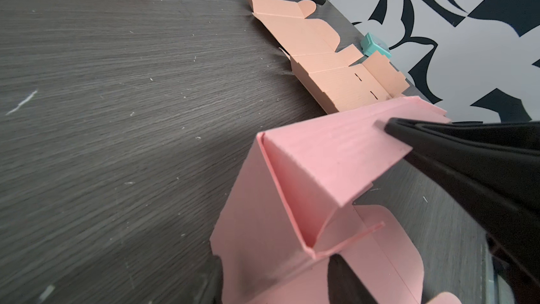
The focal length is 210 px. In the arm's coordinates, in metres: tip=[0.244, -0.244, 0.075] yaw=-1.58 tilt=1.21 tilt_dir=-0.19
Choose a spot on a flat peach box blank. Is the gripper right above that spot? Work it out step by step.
Flat peach box blank: at (323, 72)
Going straight down, the gripper lands at: (271, 270)
Offset right in the picture: about 0.121 m
Offset up in the picture: about 0.298 m
Picture right, in the arm's axes = (cos(yaw), sin(yaw)) = (cos(-1.58), sin(-1.58)) = (-0.009, -1.000)
Picture up, in the arm's axes = (-sin(yaw), cos(yaw)) = (1.000, -0.009)
Move = offset right * picture right + offset up * picture up = 0.121 * (-0.009, -1.000) + 0.298 * (1.000, -0.009) = (0.297, -0.124) m
New position = tip + move = (0.244, -0.244) + (0.297, -0.124) = (0.541, -0.368) m
Distance to move = sqrt(0.297^2 + (-0.124)^2) = 0.322 m
Lined up (within 0.02 m)? 0.322 >= 0.02, so no
